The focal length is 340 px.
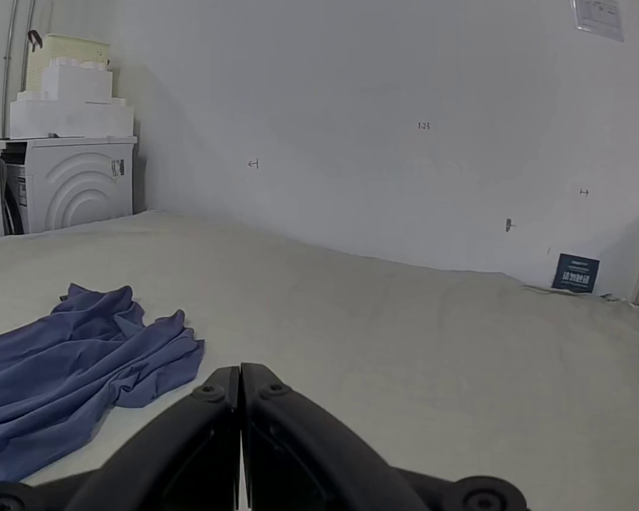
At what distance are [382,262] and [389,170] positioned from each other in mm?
316

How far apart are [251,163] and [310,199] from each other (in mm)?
290

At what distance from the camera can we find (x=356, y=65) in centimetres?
108.3

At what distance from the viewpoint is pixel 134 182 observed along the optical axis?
61.37 inches

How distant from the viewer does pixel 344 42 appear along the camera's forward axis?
1.067 meters

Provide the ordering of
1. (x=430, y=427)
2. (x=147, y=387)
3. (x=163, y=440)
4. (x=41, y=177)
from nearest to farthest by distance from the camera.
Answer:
(x=163, y=440)
(x=147, y=387)
(x=430, y=427)
(x=41, y=177)

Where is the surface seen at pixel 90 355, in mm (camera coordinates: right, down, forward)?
(-333, 162, 418)

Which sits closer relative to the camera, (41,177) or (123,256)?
(123,256)

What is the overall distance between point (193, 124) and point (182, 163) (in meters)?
0.191

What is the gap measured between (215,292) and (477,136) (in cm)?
94.7

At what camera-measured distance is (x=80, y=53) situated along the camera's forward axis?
3.601 feet

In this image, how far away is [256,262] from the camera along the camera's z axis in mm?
953

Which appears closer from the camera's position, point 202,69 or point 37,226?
point 37,226

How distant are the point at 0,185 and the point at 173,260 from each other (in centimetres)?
72.0

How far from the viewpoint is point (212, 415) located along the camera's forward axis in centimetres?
7.6

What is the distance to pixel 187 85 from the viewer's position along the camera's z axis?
131.1 cm

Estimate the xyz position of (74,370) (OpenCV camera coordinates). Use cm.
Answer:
(-34.8, 18.3, 39.4)

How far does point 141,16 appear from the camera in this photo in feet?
4.195

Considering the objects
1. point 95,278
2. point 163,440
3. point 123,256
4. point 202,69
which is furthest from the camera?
point 202,69

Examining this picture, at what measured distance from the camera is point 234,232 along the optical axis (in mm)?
1225

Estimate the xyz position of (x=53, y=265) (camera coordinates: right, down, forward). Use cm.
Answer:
(-67.2, 4.1, 68.7)

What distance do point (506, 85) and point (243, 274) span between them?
1.032 m

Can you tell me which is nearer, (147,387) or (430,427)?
(147,387)
